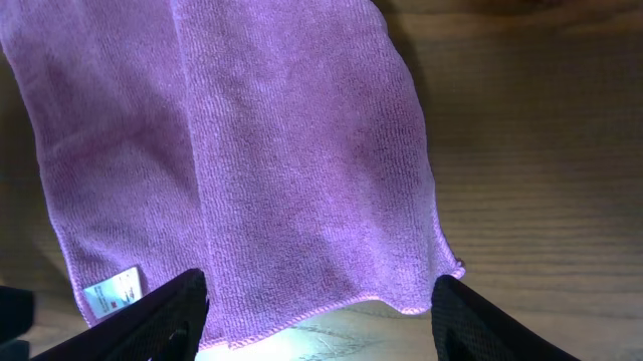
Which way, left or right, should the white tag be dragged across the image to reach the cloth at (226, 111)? right
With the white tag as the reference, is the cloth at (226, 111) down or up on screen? up
